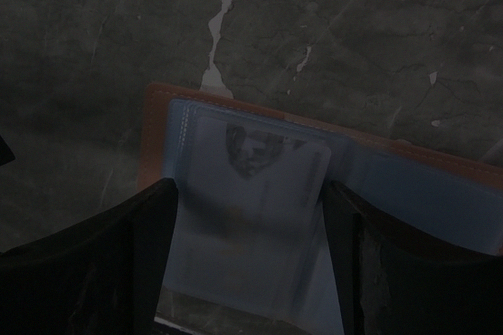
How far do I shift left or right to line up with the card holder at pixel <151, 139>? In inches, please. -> left by 1.9 in
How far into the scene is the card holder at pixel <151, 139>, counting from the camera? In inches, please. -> 6.3 in
